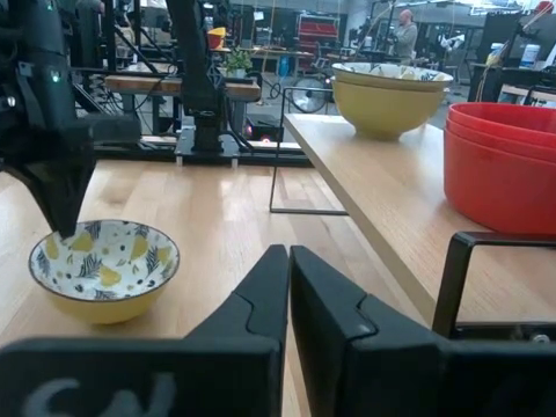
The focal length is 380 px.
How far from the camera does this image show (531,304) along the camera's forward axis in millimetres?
160

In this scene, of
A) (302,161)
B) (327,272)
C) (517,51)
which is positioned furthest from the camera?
(517,51)

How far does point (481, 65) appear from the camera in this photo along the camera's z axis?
9.684ft

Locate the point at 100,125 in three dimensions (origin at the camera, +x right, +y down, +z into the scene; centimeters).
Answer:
(-13.2, -6.2, 26.9)

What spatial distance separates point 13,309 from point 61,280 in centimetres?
5.7

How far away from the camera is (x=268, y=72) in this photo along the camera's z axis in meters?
2.757

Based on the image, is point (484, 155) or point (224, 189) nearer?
point (484, 155)

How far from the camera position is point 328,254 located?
18.82 inches

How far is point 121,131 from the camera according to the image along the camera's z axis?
11.20 inches

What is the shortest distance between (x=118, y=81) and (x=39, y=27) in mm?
970

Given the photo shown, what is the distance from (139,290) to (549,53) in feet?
11.338

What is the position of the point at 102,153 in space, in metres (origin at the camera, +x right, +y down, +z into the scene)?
(-0.343, -0.108, 0.708)

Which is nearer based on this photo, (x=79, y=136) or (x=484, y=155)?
(x=484, y=155)

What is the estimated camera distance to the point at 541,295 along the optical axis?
16.6 centimetres

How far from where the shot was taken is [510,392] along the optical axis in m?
0.035

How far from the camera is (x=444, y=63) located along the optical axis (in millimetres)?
3374

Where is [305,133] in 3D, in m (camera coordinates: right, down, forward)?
(0.029, -0.082, 0.416)

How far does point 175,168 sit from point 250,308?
0.672 metres

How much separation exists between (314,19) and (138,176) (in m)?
2.778

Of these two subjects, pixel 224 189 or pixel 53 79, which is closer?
pixel 53 79

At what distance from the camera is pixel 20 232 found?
435 millimetres

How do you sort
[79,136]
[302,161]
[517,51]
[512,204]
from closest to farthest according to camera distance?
[512,204] < [79,136] < [302,161] < [517,51]

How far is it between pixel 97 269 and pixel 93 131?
0.476ft
